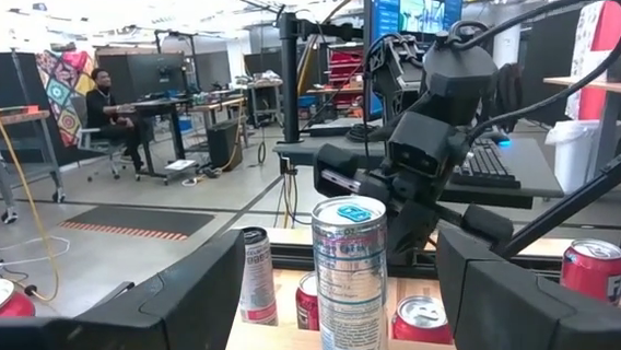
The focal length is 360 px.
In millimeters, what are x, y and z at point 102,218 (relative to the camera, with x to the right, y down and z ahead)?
(-1928, 400, 3204)

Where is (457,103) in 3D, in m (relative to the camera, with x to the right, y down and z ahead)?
(0.134, -0.065, 0.327)

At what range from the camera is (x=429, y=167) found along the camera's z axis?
307 mm

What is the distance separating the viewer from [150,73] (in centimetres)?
390.4

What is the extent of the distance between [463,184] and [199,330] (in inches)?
36.05

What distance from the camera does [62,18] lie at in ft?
16.48

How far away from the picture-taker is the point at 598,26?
11.568 feet

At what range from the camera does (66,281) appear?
2235 millimetres

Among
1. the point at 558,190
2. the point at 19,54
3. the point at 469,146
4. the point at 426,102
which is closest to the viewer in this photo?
the point at 469,146

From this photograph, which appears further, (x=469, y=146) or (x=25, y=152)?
(x=25, y=152)

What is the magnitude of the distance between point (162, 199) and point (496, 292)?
3.87 m

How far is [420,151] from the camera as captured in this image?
0.957ft

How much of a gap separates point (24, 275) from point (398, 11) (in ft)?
9.23

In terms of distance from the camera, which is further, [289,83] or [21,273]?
[21,273]

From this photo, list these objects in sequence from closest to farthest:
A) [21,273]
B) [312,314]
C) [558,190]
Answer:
[312,314]
[558,190]
[21,273]

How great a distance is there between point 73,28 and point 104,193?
2.92 m

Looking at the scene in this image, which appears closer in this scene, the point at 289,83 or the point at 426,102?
the point at 426,102

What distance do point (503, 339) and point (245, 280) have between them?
46.2 cm

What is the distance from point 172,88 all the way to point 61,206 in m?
1.73

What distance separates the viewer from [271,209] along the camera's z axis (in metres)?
3.20

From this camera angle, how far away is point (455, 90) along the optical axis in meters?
0.32

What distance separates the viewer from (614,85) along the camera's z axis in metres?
2.12

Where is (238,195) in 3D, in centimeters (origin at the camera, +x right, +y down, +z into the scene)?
(-73.1, 20.7, 359.2)
